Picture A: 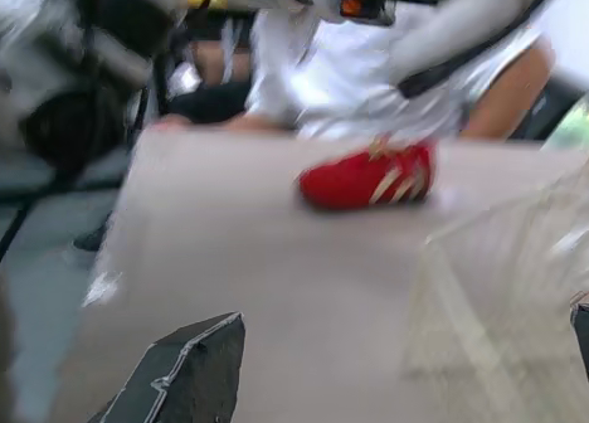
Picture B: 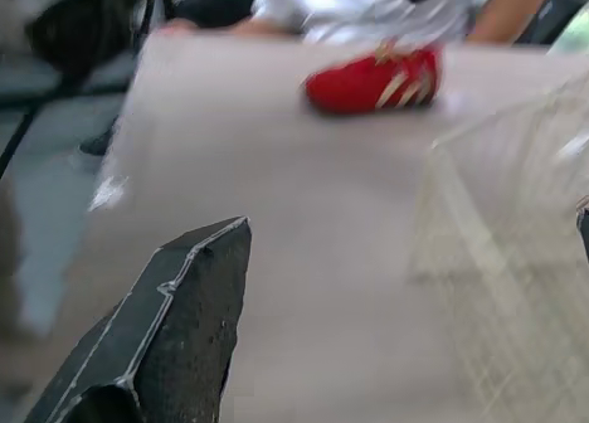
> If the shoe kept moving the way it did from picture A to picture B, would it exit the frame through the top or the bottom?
the top
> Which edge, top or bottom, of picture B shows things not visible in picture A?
bottom
